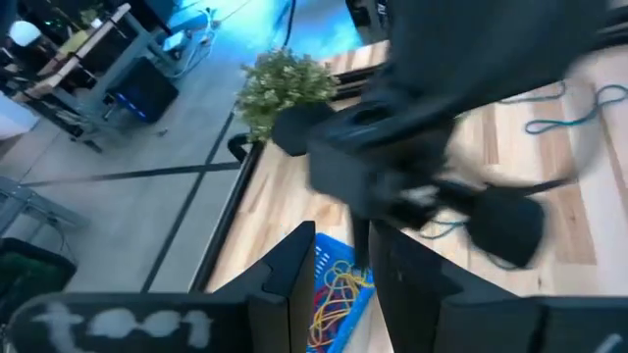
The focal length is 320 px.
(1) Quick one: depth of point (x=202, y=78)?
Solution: 3.40 metres
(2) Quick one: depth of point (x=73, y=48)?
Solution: 2.95 metres
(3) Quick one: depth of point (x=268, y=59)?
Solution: 0.54 metres
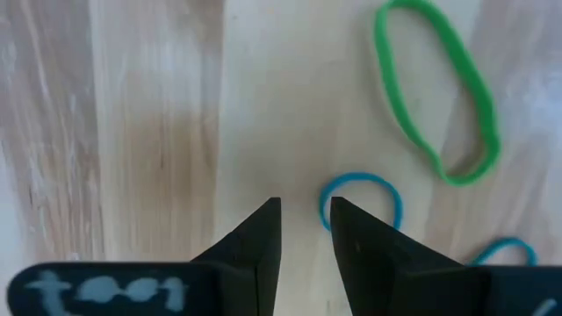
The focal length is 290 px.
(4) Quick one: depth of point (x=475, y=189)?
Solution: 0.12 metres
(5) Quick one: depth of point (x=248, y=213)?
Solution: 0.12 metres
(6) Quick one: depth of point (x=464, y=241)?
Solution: 0.13 metres
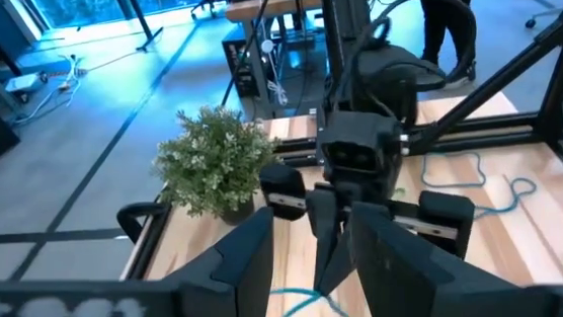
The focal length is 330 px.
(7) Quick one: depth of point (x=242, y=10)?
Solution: 1.60 metres
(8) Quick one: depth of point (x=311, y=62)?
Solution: 2.77 metres
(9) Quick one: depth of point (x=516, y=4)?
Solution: 3.09 metres
